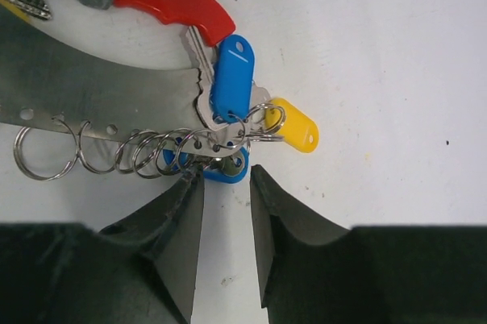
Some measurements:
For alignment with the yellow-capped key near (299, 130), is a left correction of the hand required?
nope
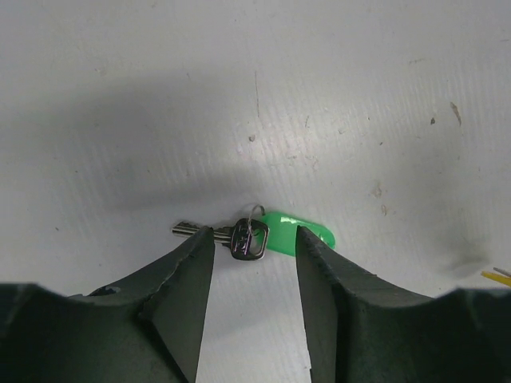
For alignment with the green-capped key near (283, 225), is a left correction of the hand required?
nope
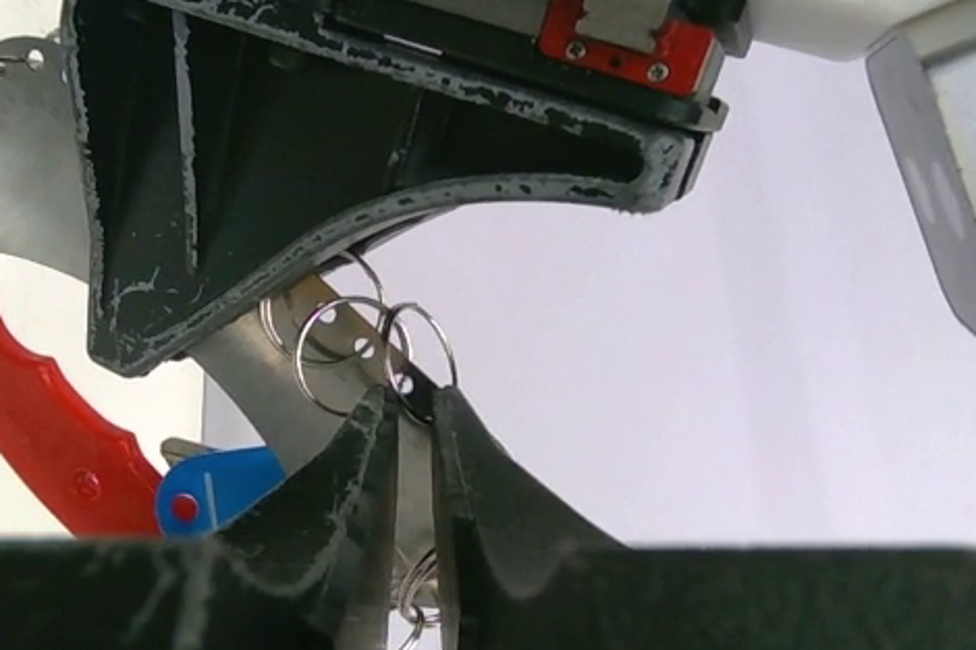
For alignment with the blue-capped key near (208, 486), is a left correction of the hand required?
yep
